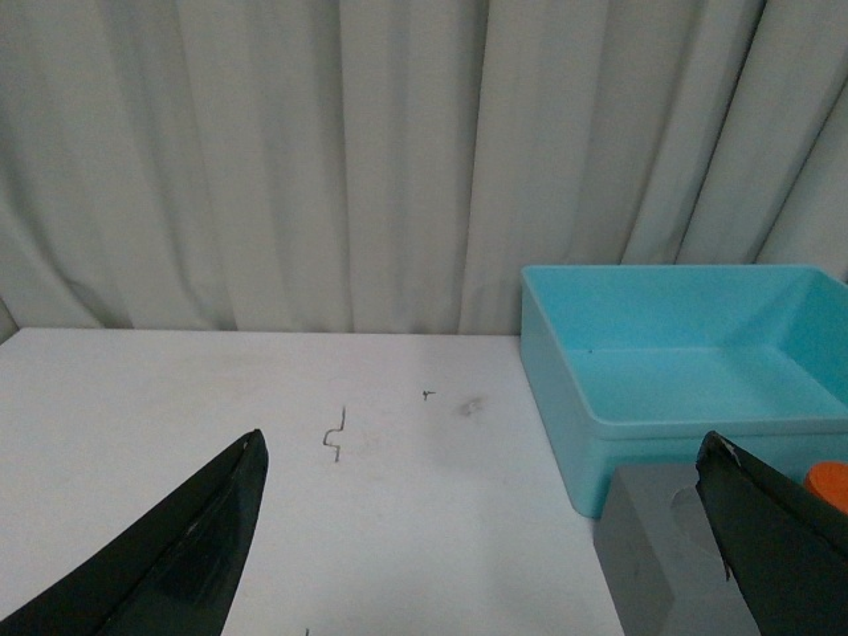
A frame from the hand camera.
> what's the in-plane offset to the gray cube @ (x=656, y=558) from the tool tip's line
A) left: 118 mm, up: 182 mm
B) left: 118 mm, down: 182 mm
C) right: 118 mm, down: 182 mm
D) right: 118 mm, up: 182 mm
C
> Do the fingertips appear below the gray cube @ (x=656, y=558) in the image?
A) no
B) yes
A
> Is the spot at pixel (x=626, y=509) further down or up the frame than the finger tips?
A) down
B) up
A
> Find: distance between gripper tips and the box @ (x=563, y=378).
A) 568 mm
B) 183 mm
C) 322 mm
C
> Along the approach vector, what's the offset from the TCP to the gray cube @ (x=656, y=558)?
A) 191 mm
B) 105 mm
B
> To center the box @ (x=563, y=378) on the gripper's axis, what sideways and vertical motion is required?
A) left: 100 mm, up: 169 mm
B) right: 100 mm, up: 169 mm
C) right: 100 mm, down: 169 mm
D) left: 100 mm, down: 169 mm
C
